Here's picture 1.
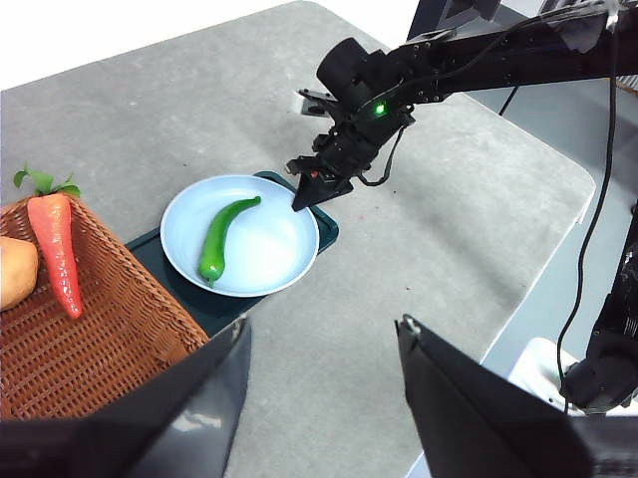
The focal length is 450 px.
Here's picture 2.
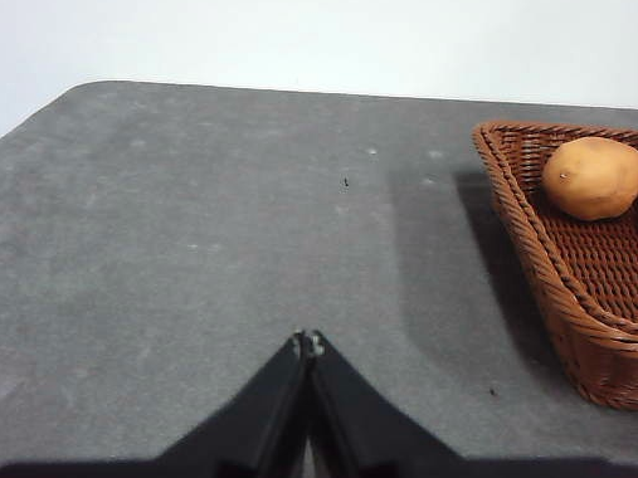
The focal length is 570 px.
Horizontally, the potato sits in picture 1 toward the left.
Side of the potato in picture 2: right.
